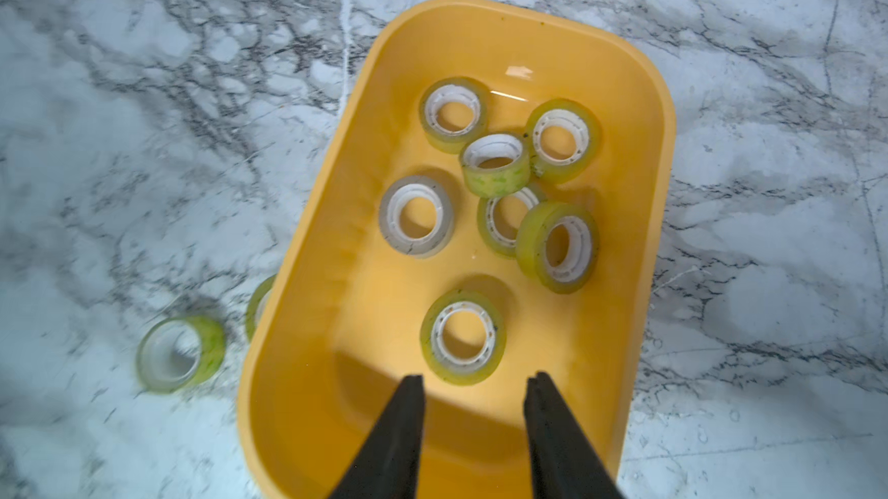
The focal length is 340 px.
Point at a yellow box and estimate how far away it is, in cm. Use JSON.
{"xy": [326, 329], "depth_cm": 20.4}
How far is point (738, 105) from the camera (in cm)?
24.9
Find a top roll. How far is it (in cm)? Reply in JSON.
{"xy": [495, 165], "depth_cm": 22.1}
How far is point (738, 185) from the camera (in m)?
0.23
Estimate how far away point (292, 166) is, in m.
0.25
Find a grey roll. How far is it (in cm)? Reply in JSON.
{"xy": [416, 216], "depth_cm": 22.7}
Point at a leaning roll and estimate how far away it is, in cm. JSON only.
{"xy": [560, 244], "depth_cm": 21.9}
